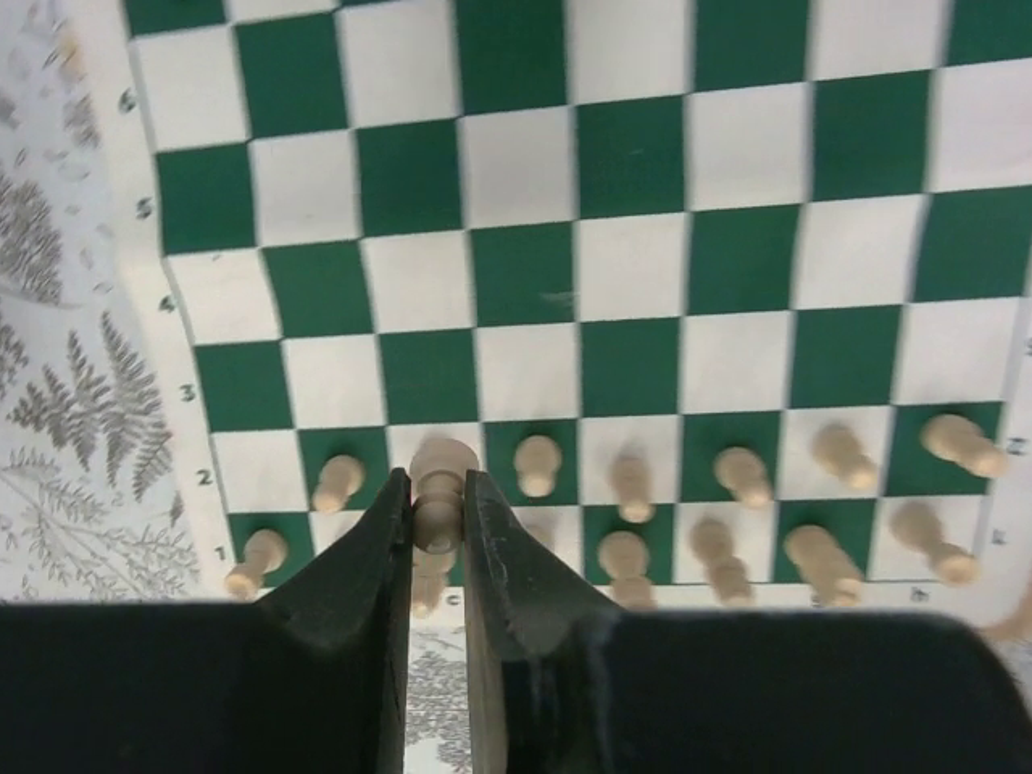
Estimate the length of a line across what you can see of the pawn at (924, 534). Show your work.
True size ≈ 3.9 cm
Edge pixels: (899, 509), (971, 581)
Size in the image = sqrt((971 - 899)^2 + (581 - 509)^2) = 102 px
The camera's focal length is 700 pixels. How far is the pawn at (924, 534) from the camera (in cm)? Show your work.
Depth = focal length * true size / size in the image = 700 * 3.9 / 102 = 26.8 cm
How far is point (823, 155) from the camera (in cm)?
22.2
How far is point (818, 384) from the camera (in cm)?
24.8
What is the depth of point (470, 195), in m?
0.24
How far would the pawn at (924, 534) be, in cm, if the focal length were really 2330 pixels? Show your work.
Depth = focal length * true size / size in the image = 2330 * 3.9 / 102 = 89.1 cm
